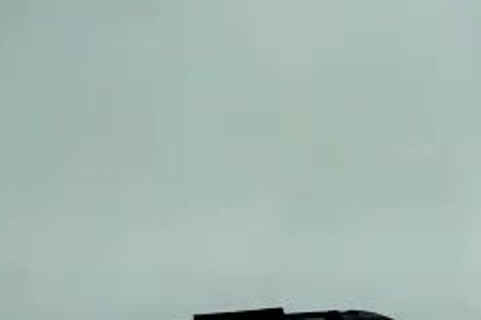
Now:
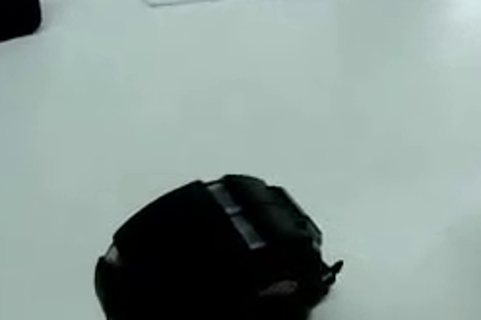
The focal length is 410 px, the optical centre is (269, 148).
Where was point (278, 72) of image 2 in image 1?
[428, 53]
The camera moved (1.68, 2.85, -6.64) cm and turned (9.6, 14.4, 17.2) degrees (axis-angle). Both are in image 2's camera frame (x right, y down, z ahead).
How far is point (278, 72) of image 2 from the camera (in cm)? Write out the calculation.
Same point in image 1: (428, 53)
Lens distortion: too large to triangulate
Estimated depth ≈ 37.7 cm
